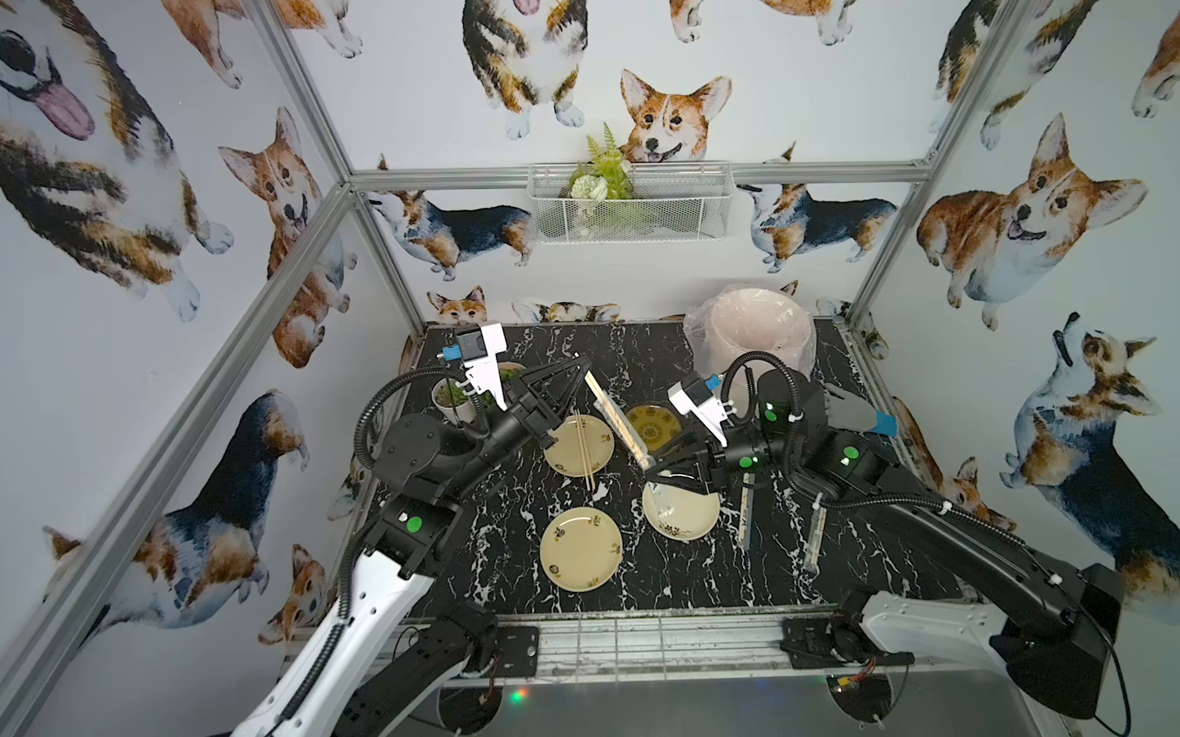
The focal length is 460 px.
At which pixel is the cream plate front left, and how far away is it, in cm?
(579, 545), 85.7 cm
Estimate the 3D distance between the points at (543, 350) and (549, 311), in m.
0.136
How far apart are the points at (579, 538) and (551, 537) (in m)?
0.052
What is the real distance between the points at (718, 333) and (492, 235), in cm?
58.4
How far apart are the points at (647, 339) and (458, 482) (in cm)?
79.6
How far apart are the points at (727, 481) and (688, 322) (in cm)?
47.6
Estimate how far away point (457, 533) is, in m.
0.469
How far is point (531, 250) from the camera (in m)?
1.128
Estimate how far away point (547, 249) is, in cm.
112.0
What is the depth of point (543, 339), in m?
1.218
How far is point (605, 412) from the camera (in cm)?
55.4
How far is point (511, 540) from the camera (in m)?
0.874
